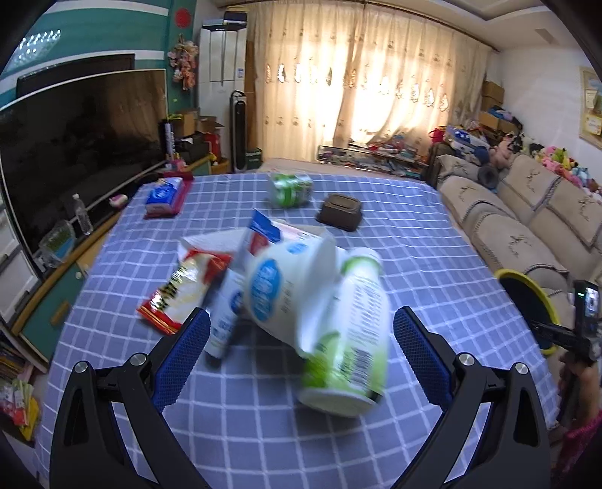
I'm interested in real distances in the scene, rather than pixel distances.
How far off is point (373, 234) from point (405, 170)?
93.02 inches

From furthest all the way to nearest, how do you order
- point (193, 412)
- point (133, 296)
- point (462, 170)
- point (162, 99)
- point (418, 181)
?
1. point (418, 181)
2. point (462, 170)
3. point (162, 99)
4. point (133, 296)
5. point (193, 412)

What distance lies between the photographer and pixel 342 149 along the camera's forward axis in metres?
2.489

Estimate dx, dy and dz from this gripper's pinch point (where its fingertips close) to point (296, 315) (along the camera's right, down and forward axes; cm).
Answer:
(-0.2, 0.5, 0.3)

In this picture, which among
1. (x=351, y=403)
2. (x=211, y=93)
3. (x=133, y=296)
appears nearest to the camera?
(x=351, y=403)

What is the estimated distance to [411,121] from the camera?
2.246m

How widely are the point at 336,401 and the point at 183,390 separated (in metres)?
0.124

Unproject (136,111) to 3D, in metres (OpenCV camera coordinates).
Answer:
(-1.202, -1.004, 1.164)

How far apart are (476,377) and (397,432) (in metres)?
0.130

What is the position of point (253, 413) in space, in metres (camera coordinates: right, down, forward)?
(-0.035, 0.126, 0.141)

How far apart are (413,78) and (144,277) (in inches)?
118.80

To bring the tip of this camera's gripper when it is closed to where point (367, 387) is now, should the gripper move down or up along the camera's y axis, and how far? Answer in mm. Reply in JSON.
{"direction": "down", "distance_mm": 45}

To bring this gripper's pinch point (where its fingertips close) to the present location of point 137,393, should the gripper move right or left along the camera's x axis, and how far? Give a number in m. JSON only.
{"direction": "left", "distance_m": 0.048}

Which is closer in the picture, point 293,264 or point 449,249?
point 293,264

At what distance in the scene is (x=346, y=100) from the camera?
7.476ft

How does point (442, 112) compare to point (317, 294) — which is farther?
point (442, 112)

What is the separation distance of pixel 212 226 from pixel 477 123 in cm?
305.3

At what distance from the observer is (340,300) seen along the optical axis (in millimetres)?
162

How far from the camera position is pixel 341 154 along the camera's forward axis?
2435 millimetres

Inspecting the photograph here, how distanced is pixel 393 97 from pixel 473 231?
184.9 centimetres

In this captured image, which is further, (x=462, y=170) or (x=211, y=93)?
(x=211, y=93)

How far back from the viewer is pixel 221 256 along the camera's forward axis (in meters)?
0.234

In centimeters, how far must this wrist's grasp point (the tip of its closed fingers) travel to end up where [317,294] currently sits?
2.6

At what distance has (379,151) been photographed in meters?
2.349

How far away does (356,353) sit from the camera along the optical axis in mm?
126

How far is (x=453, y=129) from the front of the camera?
69.35 inches

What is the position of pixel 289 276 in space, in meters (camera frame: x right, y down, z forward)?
(-0.006, 0.017, 0.140)
